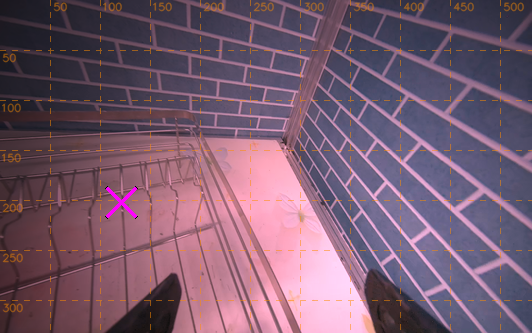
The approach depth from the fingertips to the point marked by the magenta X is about 20 cm.
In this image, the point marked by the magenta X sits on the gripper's left.
